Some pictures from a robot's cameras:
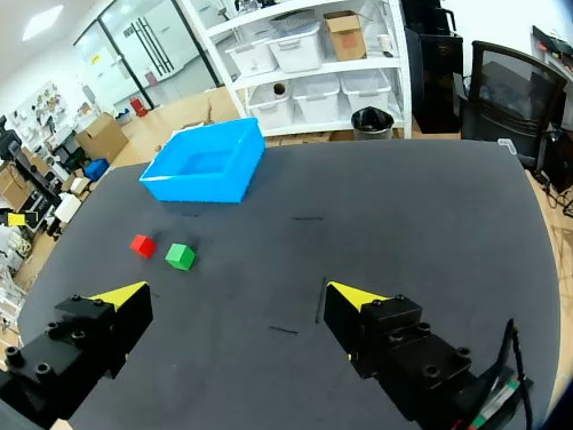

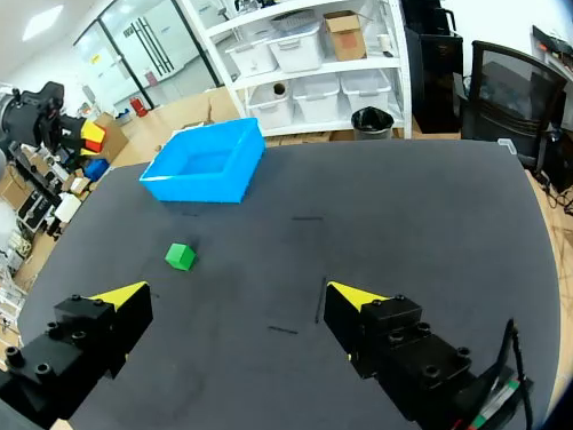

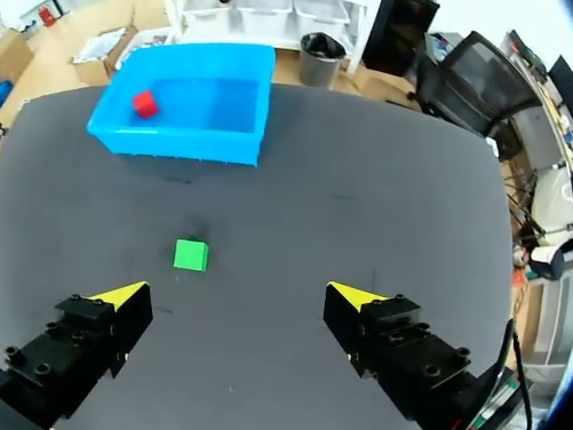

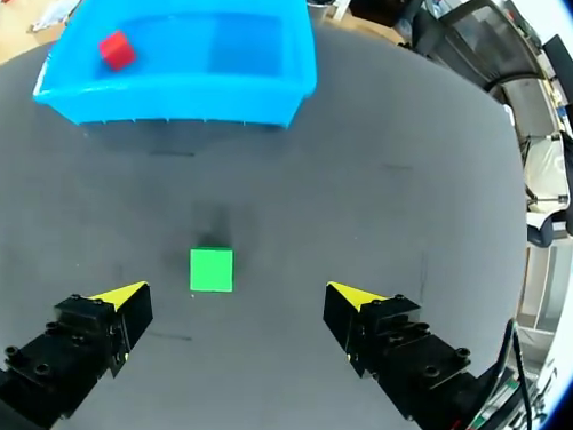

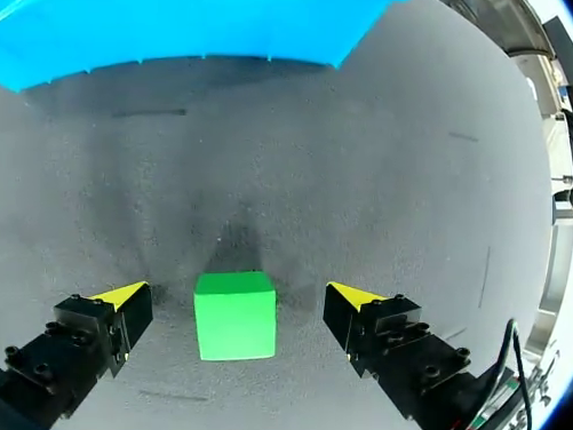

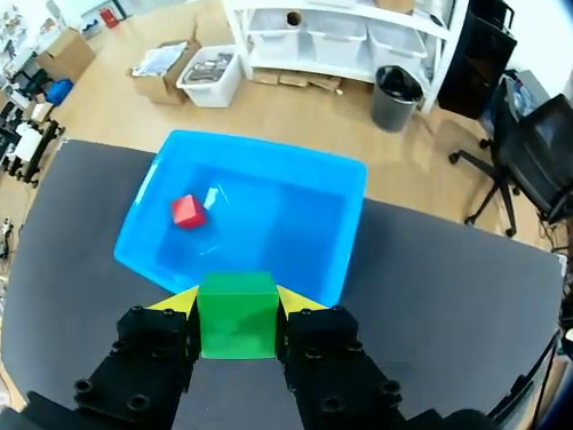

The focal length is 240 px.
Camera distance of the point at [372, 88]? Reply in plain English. Along the camera's viewing axis, the point at [372, 88] is 1254 mm out.
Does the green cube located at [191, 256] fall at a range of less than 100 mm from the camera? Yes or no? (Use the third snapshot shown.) no
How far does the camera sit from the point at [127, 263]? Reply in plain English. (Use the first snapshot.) The point at [127, 263] is at a depth of 385 mm.
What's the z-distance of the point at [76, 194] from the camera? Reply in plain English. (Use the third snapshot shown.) The camera sees the point at [76, 194] at a depth of 251 mm.
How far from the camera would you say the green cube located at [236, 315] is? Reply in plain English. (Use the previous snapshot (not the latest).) The distance from the camera to the green cube located at [236, 315] comes out to 75 mm.
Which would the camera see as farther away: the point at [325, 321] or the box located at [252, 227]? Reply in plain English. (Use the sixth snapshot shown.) Out of the point at [325, 321] and the box located at [252, 227], the one further from the camera is the box located at [252, 227].
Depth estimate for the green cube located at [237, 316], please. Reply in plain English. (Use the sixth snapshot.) The green cube located at [237, 316] lies at roughly 104 mm from the camera.
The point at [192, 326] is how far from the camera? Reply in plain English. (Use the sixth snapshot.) The point at [192, 326] is at a depth of 92 mm.
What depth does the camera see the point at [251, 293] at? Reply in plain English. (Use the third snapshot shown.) The picture puts the point at [251, 293] at a depth of 254 mm.
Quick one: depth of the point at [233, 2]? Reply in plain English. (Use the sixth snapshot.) In camera coordinates, the point at [233, 2] has a depth of 810 mm.
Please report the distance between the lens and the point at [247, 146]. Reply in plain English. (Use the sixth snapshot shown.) The camera is separated from the point at [247, 146] by 241 mm.
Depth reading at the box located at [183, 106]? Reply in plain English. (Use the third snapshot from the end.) The box located at [183, 106] has a depth from the camera of 159 mm.
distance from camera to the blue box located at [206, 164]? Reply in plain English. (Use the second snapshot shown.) As far as I can tell, the blue box located at [206, 164] is 518 mm from the camera.
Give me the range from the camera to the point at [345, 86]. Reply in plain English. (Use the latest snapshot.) Measured from the camera, the point at [345, 86] is 1269 mm away.
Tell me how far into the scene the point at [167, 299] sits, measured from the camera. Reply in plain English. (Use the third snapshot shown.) The camera sees the point at [167, 299] at a depth of 239 mm.
